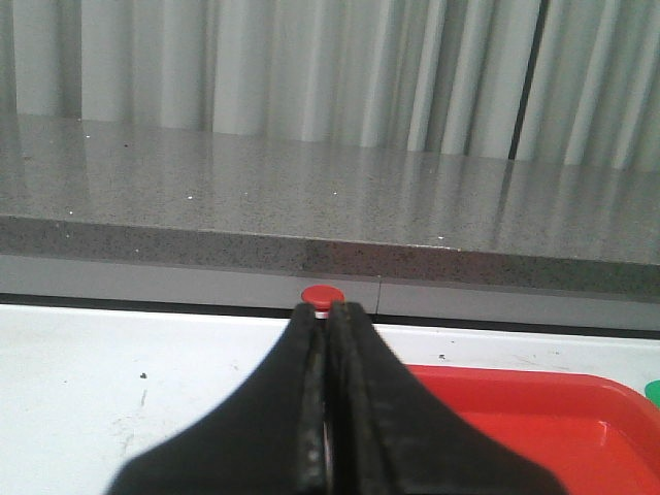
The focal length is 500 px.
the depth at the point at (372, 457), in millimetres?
66 millimetres.

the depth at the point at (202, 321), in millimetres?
535 millimetres.

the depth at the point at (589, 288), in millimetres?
558 millimetres.

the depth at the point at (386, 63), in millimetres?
1103 millimetres.

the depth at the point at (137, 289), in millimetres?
545 millimetres.

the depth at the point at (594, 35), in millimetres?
1124 millimetres.

